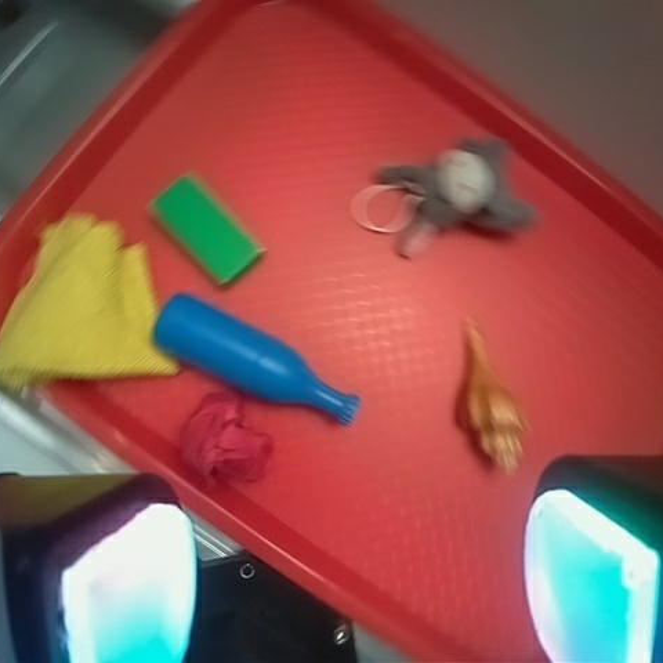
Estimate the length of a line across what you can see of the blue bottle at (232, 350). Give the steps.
Physical size ≈ 12.7 cm
Edge pixels: (159, 314), (357, 413)
Size in the image = √((357 − 159)² + (413 − 314)²) = 221 px
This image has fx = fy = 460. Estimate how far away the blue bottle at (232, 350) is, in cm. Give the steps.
Distance from the camera = focal length × physical size ÷ size in the image = 460 × 12.7 ÷ 221 = 26.4 cm
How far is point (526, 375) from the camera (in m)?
0.304
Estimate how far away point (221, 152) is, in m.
0.291
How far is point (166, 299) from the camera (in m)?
0.278
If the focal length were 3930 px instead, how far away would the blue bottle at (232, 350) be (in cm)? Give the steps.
Distance from the camera = focal length × physical size ÷ size in the image = 3930 × 12.7 ÷ 221 = 225.8 cm
